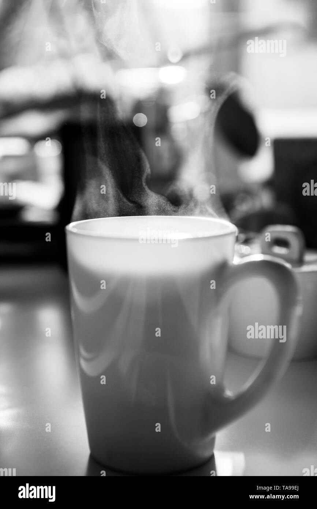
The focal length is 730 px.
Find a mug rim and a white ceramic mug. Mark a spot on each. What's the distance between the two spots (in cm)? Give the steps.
Mug rim: pixel (119, 236), depth ≈ 34.3 cm
White ceramic mug: pixel (164, 336), depth ≈ 34.5 cm
Difference across the image ≈ 5.2 cm
Depth difference = 34.5 - 34.3 = 0.2 cm
Distance = sqrt(difference across the image^2 + depth difference^2) = sqrt(5.2^2 + 0.2^2) = 5.2 cm
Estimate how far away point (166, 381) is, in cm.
34.7
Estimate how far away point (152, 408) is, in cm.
34.9
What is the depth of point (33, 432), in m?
0.40
